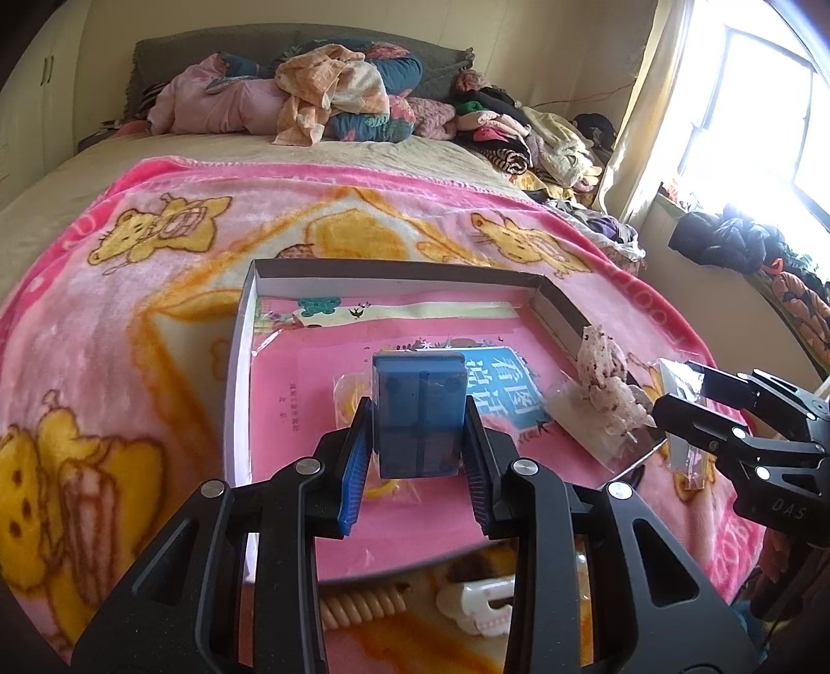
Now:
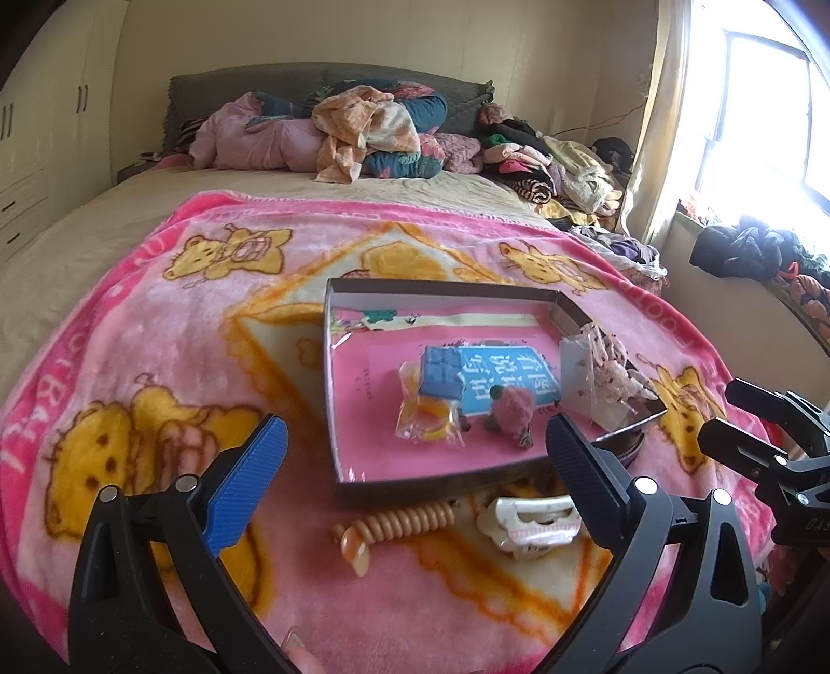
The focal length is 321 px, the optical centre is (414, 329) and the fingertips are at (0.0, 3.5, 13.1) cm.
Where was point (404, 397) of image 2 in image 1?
[338, 426]
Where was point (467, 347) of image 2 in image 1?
[428, 350]
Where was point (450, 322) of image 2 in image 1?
[407, 314]
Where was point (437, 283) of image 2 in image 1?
[394, 263]
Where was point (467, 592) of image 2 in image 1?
out of view
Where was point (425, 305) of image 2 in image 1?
[377, 292]
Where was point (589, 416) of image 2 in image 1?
[578, 441]
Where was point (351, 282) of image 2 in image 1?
[285, 264]
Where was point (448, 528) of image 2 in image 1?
[399, 614]
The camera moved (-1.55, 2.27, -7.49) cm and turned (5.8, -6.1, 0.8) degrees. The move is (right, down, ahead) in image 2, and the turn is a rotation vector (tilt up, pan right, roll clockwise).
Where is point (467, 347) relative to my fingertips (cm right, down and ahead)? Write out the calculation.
In image 1: (428, 350)
Lens distortion: small
With the camera's turn undone = (428, 350) rotated by (-5.8, 6.1, -0.8) degrees = (463, 383)
Shift in y = 383 - 347 = 36 px
Pixels from centre = 383 - 329 = 54 px
Depth = (focal length * move down - pixels from centre * move ahead) / shift = (321 * 2.27 - 54 * (-7.49)) / 36 = (728.67 - (-404.46)) / 36 = 1133.13 / 36 = 31.5 cm
Right of the camera = (x - centre x) * depth / focal length = (467 - 414) * 31.5 / 321 = 5.2 cm
Down from the camera = (y - centre y) * depth / focal length = (347 - 329) * 31.5 / 321 = 1.8 cm
Offset = (right, down, depth) - fingertips = (5.2, 1.8, 31.5) - (0.0, 3.5, 13.1) = (5.2, -1.7, 18.4) cm
Between the fingers? no
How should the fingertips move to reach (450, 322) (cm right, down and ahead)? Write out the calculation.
In image 1: (407, 314)
Lens distortion: small
With the camera's turn undone = (407, 314) rotated by (-5.8, 6.1, -0.8) degrees = (441, 346)
Shift in y = 346 - 322 = 24 px
Pixels from centre = 346 - 329 = 17 px
Depth = (focal length * move down - pixels from centre * move ahead) / shift = (321 * 2.27 - 17 * (-7.49)) / 24 = (728.67 - (-127.33)) / 24 = 856 / 24 = 35.7 cm
Right of the camera = (x - centre x) * depth / focal length = (450 - 414) * 35.7 / 321 = 4.0 cm
Down from the camera = (y - centre y) * depth / focal length = (322 - 329) * 35.7 / 321 = -0.8 cm
Offset = (right, down, depth) - fingertips = (4.0, -0.8, 35.7) - (0.0, 3.5, 13.1) = (4.0, -4.3, 22.6) cm
Between the fingers? no
